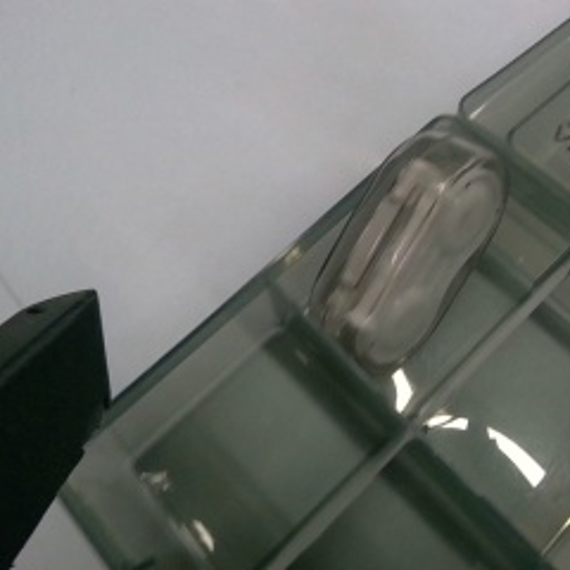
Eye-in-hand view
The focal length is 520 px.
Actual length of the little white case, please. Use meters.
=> 0.058 m
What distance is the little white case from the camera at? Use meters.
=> 0.121 m
